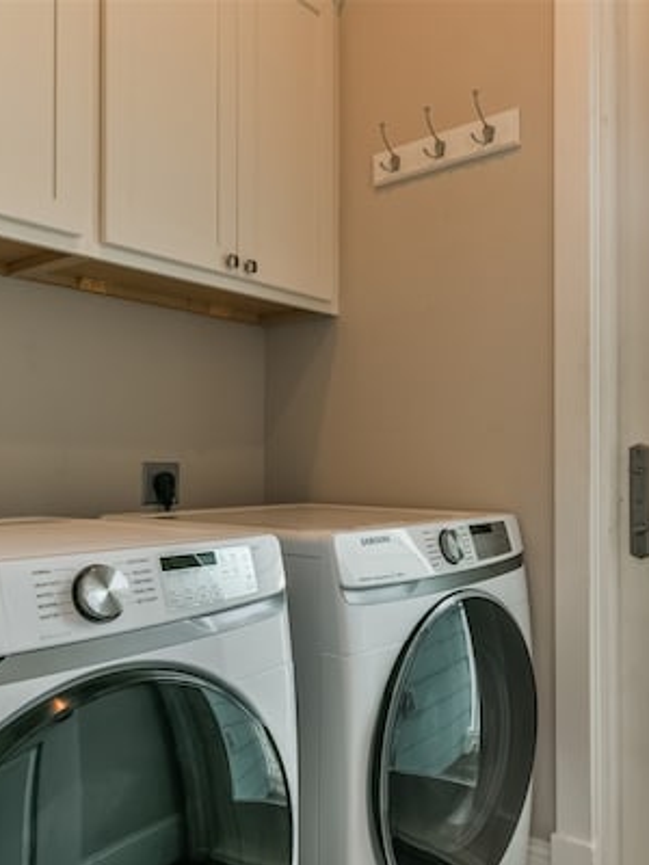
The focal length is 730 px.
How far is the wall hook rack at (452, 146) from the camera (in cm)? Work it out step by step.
Endpoints: (371, 171), (521, 126)
Actual size ≈ 38.5 cm
Size in pixels = √((521 - 371)² + (171 - 126)²) = 157 px
Depth = focal length × actual size / size in pixels = 730 × 38.5 / 157 = 179.0 cm
